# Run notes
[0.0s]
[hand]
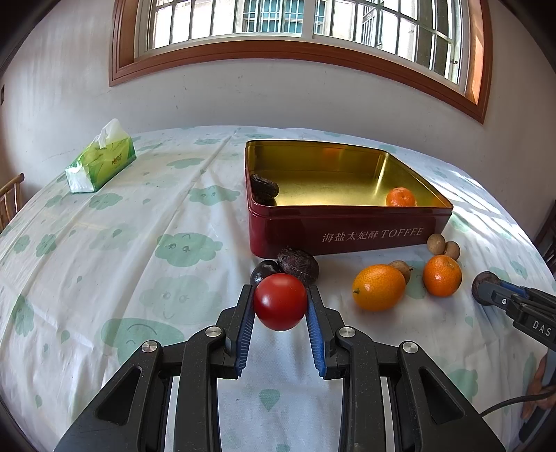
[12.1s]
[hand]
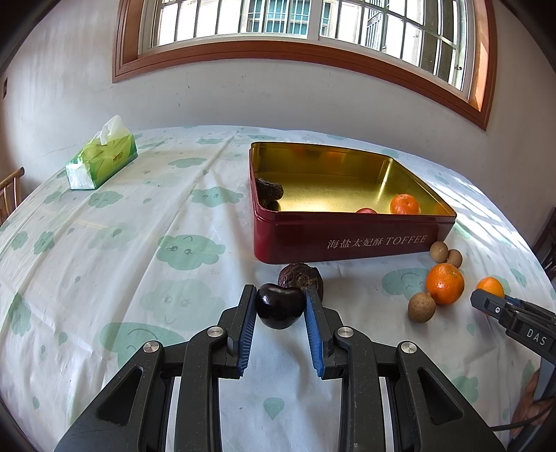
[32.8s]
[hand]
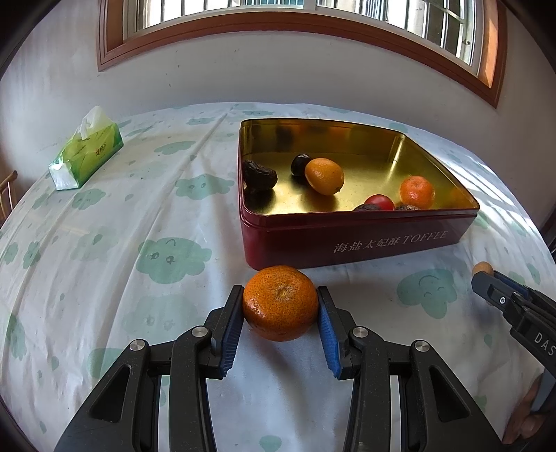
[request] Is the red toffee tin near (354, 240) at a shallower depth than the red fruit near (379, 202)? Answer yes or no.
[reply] Yes
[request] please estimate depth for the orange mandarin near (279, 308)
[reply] It's roughly 9.6 cm from the lens.
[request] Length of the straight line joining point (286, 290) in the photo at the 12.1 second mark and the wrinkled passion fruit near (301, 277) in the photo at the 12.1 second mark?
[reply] 3.0 cm or so.
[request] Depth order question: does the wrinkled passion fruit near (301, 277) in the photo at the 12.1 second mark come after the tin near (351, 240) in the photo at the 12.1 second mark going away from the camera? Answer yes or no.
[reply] No
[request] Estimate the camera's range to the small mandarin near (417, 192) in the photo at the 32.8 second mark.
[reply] I'd say 18.4 cm.
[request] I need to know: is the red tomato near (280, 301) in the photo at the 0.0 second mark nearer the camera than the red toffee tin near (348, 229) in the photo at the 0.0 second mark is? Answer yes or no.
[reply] Yes
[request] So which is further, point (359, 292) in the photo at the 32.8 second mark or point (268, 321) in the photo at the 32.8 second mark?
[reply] The more distant is point (359, 292) in the photo at the 32.8 second mark.
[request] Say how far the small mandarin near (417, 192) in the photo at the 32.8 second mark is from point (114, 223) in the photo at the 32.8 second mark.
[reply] Around 31.2 cm.
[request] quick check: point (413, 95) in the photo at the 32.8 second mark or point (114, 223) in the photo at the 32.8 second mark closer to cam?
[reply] Point (114, 223) in the photo at the 32.8 second mark is nearer the lens.
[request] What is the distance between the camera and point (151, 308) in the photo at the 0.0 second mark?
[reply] That's 13.4 cm.
